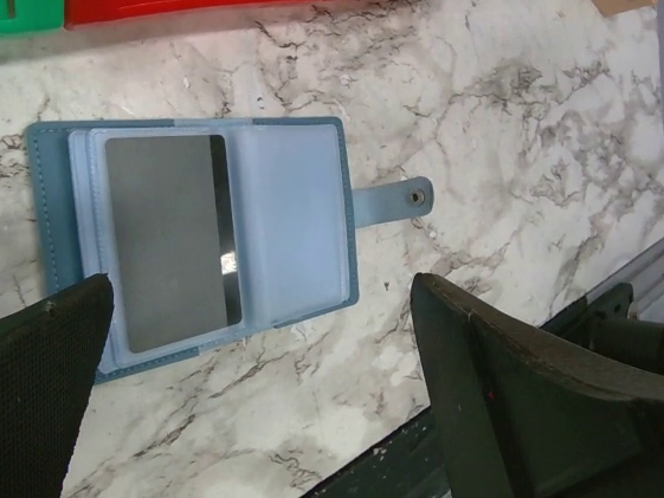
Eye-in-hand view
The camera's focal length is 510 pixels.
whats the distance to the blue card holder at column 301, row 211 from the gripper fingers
111 mm
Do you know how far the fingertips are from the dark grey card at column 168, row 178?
84 mm
